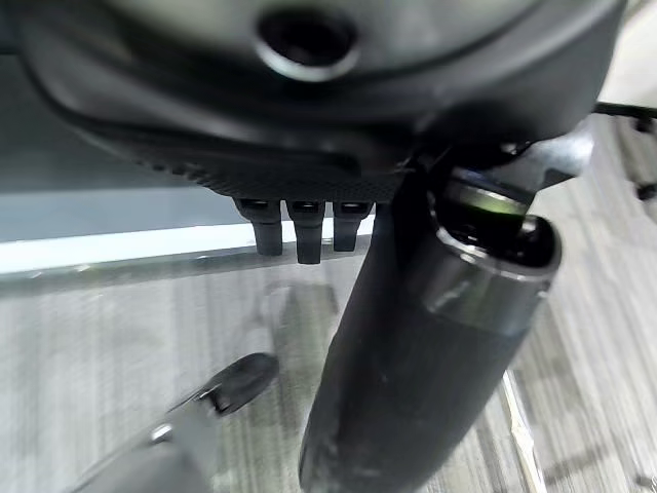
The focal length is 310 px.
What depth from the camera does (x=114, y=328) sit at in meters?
0.523

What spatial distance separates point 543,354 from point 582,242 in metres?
0.360

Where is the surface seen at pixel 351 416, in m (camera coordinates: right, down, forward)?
(0.002, 0.035, 0.070)

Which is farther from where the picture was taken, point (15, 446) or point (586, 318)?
point (586, 318)

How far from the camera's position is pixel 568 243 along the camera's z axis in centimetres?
85.7

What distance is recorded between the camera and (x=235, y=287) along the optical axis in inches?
23.38

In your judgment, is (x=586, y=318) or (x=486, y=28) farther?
(x=586, y=318)

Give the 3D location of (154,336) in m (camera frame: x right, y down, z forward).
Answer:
(-0.323, 0.133, 0.536)

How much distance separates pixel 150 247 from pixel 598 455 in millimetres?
992

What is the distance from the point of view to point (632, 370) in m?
0.784

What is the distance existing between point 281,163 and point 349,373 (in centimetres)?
4.4

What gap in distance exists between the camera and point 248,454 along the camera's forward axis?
524 mm

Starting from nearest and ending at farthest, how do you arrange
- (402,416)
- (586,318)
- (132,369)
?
(402,416), (132,369), (586,318)

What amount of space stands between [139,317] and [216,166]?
589 millimetres

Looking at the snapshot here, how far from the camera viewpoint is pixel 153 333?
0.536 meters

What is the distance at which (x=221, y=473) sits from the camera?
1.660ft

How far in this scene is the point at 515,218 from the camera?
0.175 feet

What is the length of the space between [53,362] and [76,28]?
2.115ft

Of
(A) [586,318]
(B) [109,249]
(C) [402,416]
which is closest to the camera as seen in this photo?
(C) [402,416]

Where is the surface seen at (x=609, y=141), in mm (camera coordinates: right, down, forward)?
(882, -390, 1034)

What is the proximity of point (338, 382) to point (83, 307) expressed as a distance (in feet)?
2.049

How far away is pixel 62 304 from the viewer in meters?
0.513

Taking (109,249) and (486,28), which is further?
(109,249)
